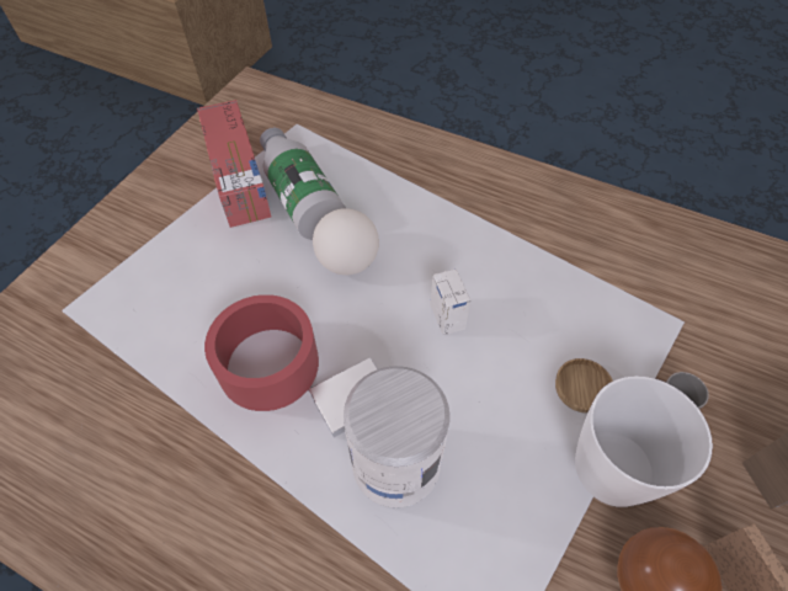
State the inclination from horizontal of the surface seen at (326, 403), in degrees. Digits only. 1
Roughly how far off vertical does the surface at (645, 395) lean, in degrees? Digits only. 5
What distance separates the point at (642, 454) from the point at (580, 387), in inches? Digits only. 2.9
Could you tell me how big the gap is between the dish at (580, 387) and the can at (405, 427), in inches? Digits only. 4.8
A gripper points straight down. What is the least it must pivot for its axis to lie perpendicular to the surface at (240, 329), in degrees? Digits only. 90
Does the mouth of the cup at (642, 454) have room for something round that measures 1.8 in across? Yes.
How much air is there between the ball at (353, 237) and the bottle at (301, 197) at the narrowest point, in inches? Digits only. 0.4
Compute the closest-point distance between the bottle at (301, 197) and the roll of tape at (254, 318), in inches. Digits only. 3.8
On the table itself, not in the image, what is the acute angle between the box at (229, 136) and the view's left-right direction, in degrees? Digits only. 71
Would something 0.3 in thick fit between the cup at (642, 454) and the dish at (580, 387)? Yes.
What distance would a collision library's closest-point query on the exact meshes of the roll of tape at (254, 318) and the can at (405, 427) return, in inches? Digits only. 2.7
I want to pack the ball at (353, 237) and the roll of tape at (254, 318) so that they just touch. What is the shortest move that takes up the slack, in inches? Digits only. 2.3
